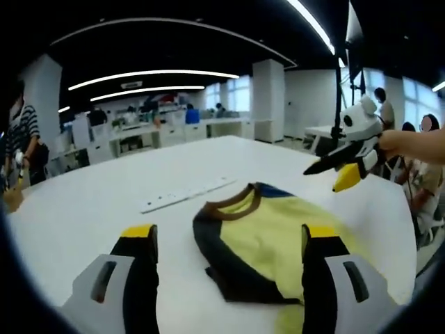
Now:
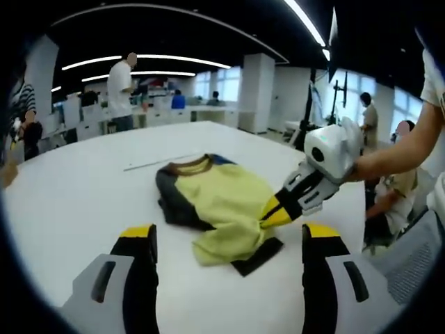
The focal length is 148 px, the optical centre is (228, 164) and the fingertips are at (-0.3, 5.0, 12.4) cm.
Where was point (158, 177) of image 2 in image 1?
[196, 229]
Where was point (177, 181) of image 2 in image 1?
[222, 230]
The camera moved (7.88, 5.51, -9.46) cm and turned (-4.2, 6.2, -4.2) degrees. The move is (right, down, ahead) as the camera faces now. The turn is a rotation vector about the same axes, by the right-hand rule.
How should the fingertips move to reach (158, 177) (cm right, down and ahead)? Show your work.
In image 1: (196, 229)
Lens distortion: too large to triangulate
Depth ≈ 30.5 cm
Right of the camera ≈ -15.8 cm
Down from the camera ≈ 2.9 cm
From the fingertips = (right, down, depth) - fingertips = (-15.8, 2.9, 30.5) - (-0.3, 5.0, 12.4) = (-15.5, -2.1, 18.1) cm
Between the fingers? no
